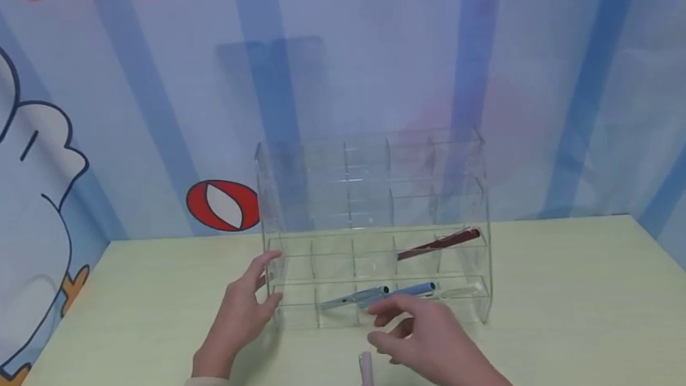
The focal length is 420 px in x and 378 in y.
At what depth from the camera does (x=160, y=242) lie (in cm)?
79.6

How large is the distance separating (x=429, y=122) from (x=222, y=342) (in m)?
0.444

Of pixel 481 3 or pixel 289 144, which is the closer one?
pixel 481 3

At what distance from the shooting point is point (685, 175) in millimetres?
669

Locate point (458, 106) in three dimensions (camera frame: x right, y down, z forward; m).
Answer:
(0.173, -0.144, 0.636)

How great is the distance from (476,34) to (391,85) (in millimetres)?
134

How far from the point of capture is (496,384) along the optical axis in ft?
1.235

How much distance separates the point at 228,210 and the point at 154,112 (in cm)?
23.0

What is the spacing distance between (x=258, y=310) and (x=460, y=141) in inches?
15.84

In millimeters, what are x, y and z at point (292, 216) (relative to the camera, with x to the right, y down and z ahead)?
(-92, 47, 750)

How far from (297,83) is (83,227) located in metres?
0.477

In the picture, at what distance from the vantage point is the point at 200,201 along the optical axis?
74.2 cm

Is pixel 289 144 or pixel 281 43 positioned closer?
pixel 281 43

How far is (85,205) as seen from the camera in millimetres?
715

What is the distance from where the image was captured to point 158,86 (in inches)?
23.11

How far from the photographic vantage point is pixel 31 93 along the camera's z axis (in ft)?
1.956

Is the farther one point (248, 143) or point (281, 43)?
point (248, 143)

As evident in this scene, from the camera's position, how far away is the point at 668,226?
71.5 centimetres

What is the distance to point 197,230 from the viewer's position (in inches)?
31.34

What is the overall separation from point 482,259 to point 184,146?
49.5 centimetres

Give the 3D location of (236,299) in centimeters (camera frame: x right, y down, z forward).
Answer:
(-13.5, 15.0, 51.8)
